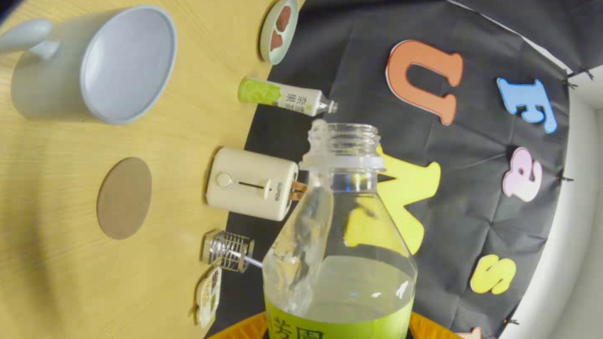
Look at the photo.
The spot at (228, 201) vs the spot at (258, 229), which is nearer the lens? the spot at (228, 201)
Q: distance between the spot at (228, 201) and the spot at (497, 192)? 37.5 inches
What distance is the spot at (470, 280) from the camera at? 33.8 inches
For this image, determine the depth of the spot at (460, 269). 33.6 inches
